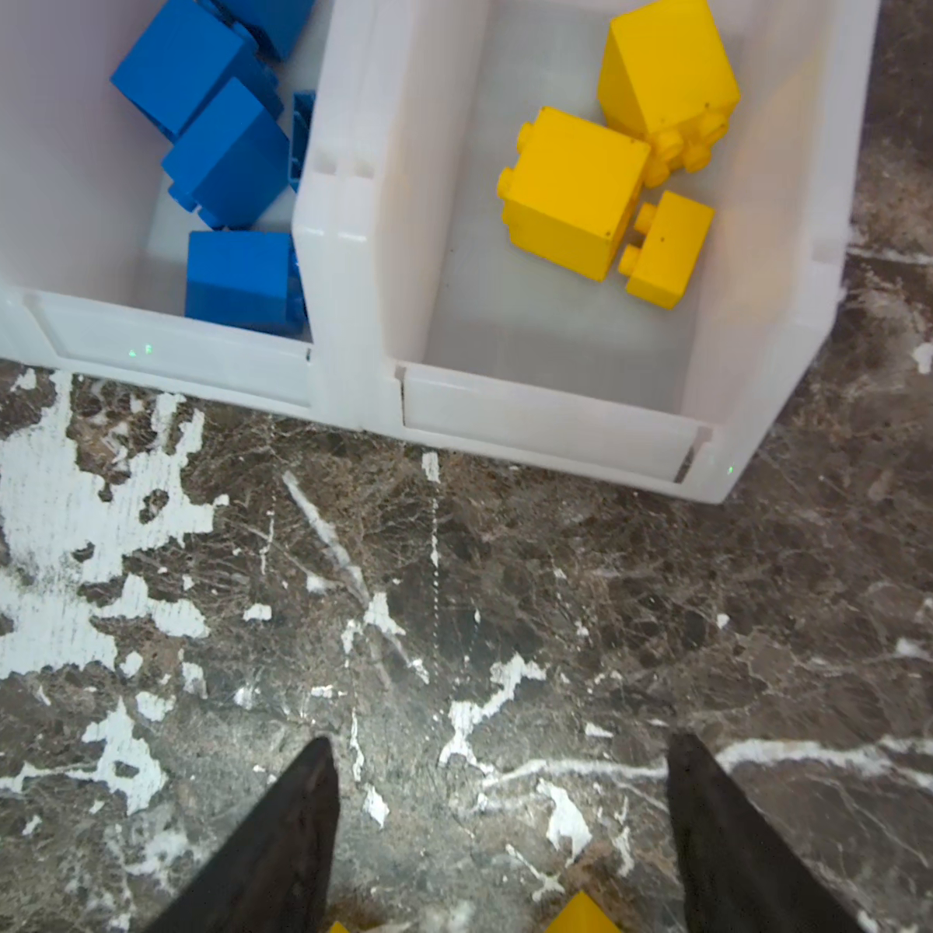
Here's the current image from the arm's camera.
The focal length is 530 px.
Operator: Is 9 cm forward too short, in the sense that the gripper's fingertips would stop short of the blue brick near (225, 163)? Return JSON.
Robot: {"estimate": true}
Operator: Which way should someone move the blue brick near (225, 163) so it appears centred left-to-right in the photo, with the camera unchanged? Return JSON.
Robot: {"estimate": "right"}
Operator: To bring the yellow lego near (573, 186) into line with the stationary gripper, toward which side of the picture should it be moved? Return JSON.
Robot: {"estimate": "left"}
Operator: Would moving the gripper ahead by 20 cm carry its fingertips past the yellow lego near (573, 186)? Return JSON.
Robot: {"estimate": true}
